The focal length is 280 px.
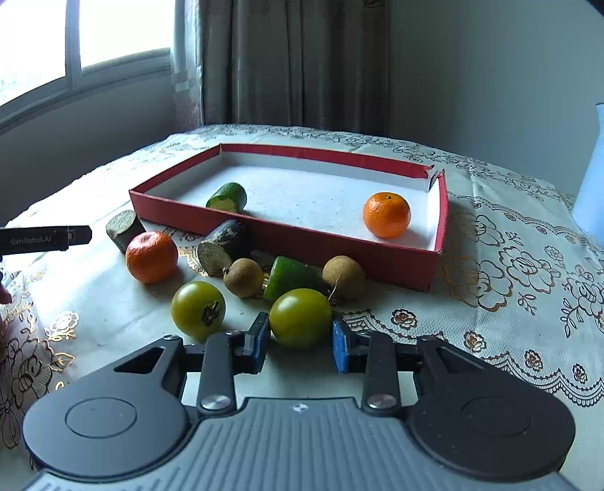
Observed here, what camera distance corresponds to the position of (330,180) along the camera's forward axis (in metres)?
0.349

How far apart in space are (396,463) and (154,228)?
0.970 feet

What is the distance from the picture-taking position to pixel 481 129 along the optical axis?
836 millimetres

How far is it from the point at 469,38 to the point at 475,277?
1.078 meters

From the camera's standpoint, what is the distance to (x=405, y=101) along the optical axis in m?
1.054

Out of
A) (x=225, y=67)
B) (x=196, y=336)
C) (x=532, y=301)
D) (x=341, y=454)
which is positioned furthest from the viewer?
(x=225, y=67)

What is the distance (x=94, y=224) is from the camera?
28.7 centimetres

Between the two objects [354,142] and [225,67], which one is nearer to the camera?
[354,142]

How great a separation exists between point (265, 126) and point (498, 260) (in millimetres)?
609

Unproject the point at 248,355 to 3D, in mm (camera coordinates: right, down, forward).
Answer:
(-17, 36, 92)

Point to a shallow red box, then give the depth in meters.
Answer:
[287,236], 0.206 meters

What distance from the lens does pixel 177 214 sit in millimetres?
248

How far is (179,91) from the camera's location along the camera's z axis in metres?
0.740

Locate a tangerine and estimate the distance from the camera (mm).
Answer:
[386,214], 228 mm

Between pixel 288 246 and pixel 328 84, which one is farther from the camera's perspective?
pixel 328 84

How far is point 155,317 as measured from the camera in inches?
6.89

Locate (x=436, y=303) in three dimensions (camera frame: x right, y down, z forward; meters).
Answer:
(0.098, 0.037, 0.182)

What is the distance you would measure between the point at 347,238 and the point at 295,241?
4.0 cm

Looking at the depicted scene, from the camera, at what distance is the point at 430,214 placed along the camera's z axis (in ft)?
0.901
